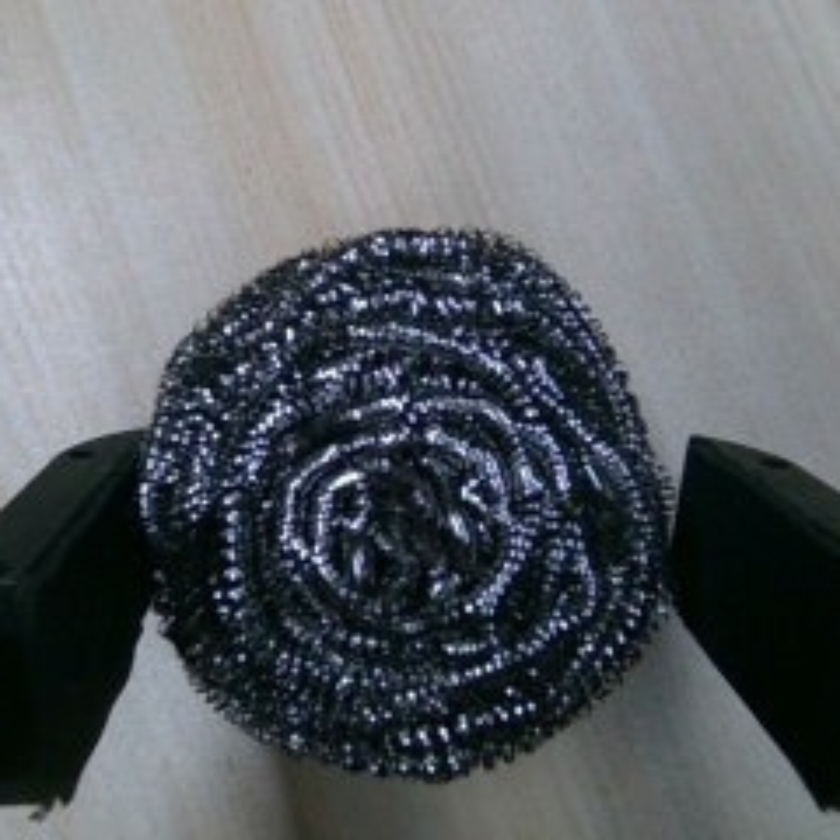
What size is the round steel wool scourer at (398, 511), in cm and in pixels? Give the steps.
Real size ≈ 5.6 cm
Edges: (301, 255), (493, 762)
Apparent size = √((493 − 301)² + (762 − 255)²) = 542 px
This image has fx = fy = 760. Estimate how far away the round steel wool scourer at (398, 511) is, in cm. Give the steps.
Depth = focal length × real size ÷ apparent size = 760 × 5.6 ÷ 542 = 7.9 cm
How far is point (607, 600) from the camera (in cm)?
7.7
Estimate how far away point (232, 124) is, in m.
0.117
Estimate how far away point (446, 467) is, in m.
0.074
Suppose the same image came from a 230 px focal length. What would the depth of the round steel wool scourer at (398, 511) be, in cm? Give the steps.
Depth = focal length × real size ÷ apparent size = 230 × 5.6 ÷ 542 = 2.4 cm
